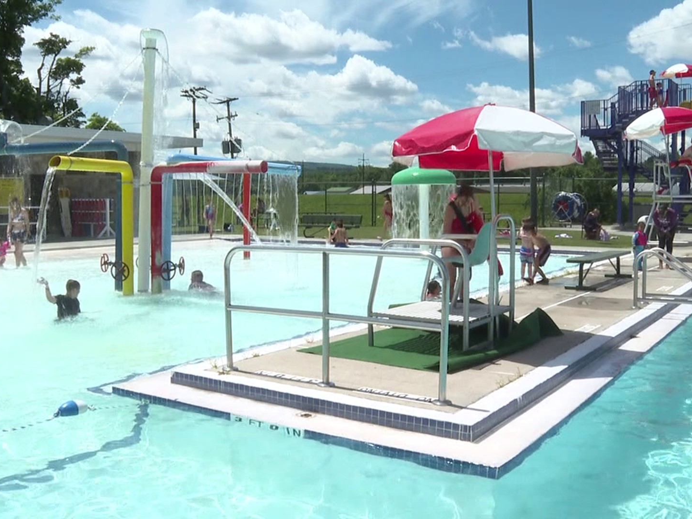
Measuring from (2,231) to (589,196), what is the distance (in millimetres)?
26800

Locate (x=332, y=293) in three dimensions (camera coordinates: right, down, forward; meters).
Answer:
(-0.26, 0.63, 13.92)

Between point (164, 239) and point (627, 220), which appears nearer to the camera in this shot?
point (164, 239)

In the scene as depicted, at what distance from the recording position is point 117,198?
12.0m

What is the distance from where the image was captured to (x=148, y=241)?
40.0ft

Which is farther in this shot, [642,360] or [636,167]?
[636,167]

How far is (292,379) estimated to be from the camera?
20.1ft

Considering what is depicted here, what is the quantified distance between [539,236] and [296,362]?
7769mm

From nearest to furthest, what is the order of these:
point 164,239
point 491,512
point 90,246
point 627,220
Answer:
point 491,512 → point 164,239 → point 90,246 → point 627,220

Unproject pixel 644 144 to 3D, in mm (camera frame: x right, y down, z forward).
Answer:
(12737, -4899, 32490)

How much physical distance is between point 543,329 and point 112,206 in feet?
79.1

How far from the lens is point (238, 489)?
466 cm

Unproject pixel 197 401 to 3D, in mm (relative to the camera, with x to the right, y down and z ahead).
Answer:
(-1150, 1101, 5779)

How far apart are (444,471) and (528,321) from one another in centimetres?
350

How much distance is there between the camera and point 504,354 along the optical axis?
23.2 feet

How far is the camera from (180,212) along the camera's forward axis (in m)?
34.1

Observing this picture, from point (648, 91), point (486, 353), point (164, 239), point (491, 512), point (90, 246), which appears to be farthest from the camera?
point (648, 91)

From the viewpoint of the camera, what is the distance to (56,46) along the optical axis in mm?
48993

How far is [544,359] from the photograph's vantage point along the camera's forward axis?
22.8ft

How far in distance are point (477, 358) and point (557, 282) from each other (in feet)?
23.4

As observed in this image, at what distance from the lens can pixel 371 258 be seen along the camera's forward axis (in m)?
22.0

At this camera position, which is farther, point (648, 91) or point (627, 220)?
point (627, 220)

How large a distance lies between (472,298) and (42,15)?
1636 inches
